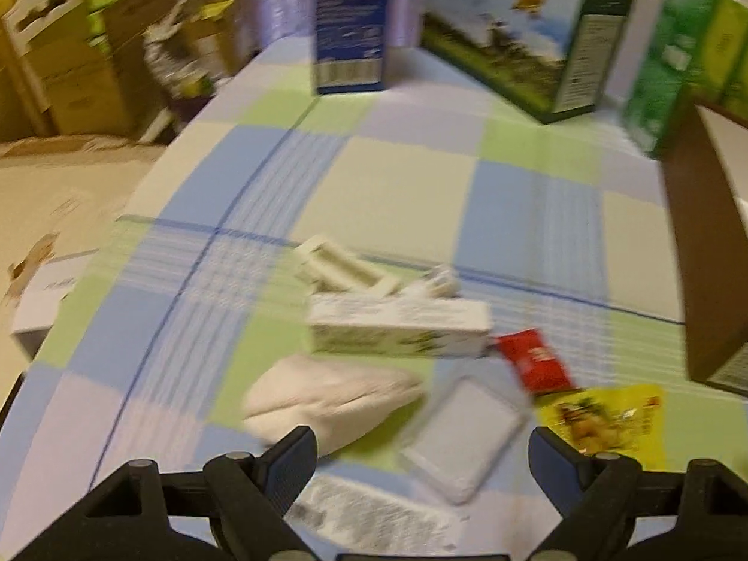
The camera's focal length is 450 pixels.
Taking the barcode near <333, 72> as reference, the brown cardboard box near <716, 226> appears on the right side in the photo.
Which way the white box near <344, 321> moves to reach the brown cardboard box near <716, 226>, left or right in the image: right.
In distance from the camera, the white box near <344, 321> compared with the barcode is closer.
